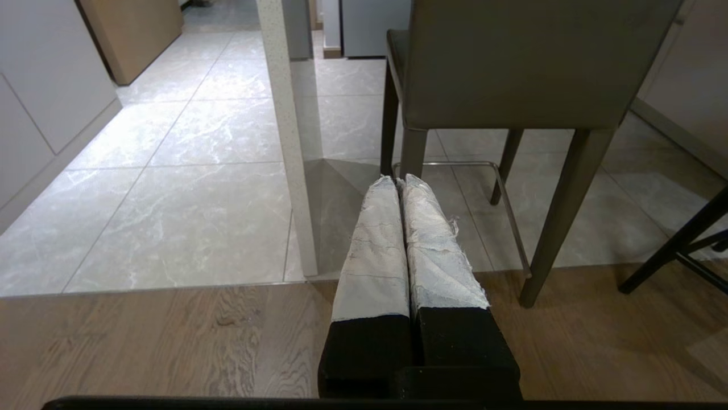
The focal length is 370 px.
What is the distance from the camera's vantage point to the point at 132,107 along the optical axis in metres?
1.907

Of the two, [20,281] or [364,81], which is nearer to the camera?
[20,281]

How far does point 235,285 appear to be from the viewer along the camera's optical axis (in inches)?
41.94

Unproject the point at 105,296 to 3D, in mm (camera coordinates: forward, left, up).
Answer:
(1040, 740, -237)

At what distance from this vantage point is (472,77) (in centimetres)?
58.2

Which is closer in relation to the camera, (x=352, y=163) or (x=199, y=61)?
(x=352, y=163)

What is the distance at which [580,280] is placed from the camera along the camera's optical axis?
1.086m

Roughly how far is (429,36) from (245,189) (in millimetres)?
1023

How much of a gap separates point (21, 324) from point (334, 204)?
935 millimetres

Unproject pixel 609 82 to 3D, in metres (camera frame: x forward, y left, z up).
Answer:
(0.585, -0.381, 0.206)

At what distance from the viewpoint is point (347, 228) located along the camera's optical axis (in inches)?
48.43

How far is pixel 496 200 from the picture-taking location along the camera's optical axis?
131.4cm

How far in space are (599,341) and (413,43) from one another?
2.865ft

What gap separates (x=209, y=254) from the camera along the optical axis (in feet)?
3.771

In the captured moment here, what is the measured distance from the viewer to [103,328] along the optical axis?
972 millimetres

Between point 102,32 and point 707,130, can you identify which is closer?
point 707,130

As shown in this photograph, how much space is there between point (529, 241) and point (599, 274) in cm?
21.2
